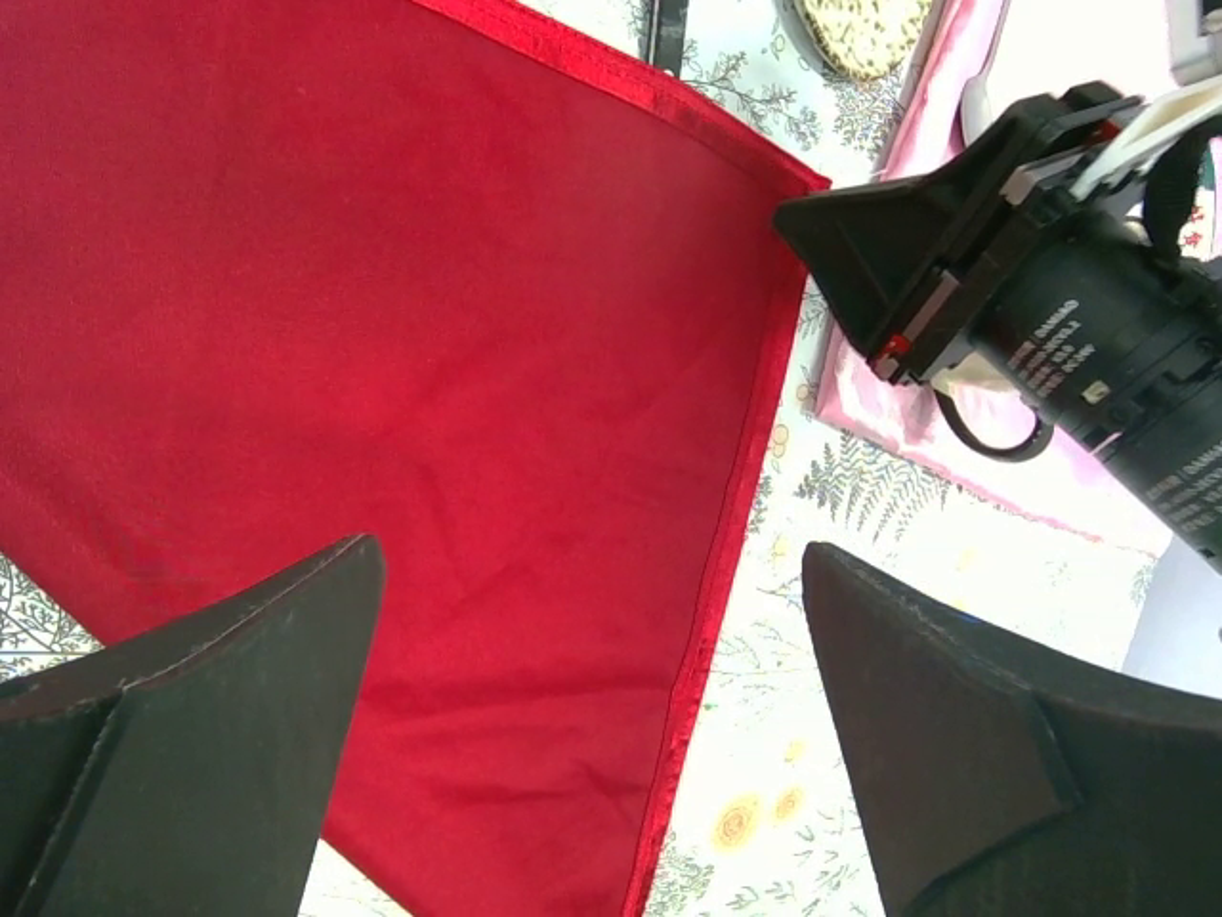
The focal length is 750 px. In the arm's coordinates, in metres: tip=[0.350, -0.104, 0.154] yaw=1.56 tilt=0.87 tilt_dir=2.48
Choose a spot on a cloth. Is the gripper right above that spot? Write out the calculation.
Cloth: at (337, 277)
Where the gripper would land: (369, 448)
Gap right in the picture ≈ -0.008 m
Gap up in the picture ≈ 0.057 m
Picture right, in the arm's axes = (cos(yaw), sin(yaw)) = (cos(1.56), sin(1.56)) = (0.011, 1.000)
Picture up, in the arm's axes = (-sin(yaw), cos(yaw)) = (-1.000, 0.011)
Move = gap right × picture right + gap up × picture up = -0.008 × (0.011, 1.000) + 0.057 × (-1.000, 0.011) = (-0.057, -0.007) m
New position = tip + move = (0.350, -0.104) + (-0.057, -0.007) = (0.293, -0.111) m
Length of the move = √((-0.057)² + (-0.007)²) = 0.057 m
Lined up (within 0.02 m)? 0.057 ≥ 0.02, so no
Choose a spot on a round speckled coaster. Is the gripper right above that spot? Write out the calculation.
Round speckled coaster: at (863, 37)
Where the gripper would land: (369, 448)
Gap right in the picture ≈ 0.226 m
Gap up in the picture ≈ 0.164 m
Picture right, in the arm's axes = (cos(yaw), sin(yaw)) = (cos(1.56), sin(1.56)) = (0.011, 1.000)
Picture up, in the arm's axes = (-sin(yaw), cos(yaw)) = (-1.000, 0.011)
Move = gap right × picture right + gap up × picture up = 0.226 × (0.011, 1.000) + 0.164 × (-1.000, 0.011) = (-0.162, 0.228) m
New position = tip + move = (0.350, -0.104) + (-0.162, 0.228) = (0.188, 0.124) m
Length of the move = √((-0.162)² + 0.228²) = 0.280 m
Lined up (within 0.02 m)? 0.280 ≥ 0.02, so no
